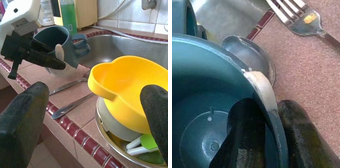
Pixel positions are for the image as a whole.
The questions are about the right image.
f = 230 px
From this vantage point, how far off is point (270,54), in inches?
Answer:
The depth is 7.5 in.
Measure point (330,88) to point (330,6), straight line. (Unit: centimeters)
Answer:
About 7.0 cm.
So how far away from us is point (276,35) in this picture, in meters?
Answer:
Roughly 0.195 m.
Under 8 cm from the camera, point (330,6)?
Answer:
no
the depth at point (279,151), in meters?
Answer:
Around 0.055 m.
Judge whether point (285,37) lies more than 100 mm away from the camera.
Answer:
yes
